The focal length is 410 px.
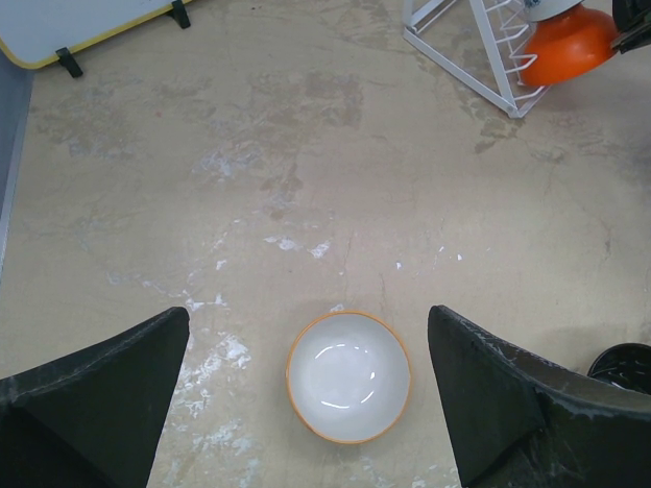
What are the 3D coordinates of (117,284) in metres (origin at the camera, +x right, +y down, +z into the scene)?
(-0.213, 0.041, 0.414)

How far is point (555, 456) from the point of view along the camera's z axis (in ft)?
0.210

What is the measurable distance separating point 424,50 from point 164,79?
337mm

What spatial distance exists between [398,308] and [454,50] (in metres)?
0.368

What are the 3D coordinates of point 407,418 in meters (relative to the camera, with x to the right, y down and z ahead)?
(0.081, 0.172, 0.396)

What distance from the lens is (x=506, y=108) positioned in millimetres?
519

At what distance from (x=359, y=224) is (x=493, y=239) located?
15.8 cm

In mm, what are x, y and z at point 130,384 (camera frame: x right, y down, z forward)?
(-52, 37, 107)

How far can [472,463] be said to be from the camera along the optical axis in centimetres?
10.2

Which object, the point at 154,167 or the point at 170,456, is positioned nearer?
the point at 170,456

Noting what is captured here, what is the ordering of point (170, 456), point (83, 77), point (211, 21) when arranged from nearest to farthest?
point (170, 456)
point (83, 77)
point (211, 21)

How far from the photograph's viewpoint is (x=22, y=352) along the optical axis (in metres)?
0.386

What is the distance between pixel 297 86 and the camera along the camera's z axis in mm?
511

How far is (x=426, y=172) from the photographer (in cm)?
48.6

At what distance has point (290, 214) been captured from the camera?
1.492 feet

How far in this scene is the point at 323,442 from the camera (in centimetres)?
38.3

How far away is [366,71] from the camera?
1.729 ft

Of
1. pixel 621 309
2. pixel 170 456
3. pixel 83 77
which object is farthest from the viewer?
pixel 83 77

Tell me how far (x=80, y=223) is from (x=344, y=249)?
0.284m

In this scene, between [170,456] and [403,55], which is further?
[403,55]

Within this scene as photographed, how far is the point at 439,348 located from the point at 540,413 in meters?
0.063

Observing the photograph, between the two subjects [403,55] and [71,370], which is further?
[403,55]

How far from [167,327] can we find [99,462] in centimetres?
4.5
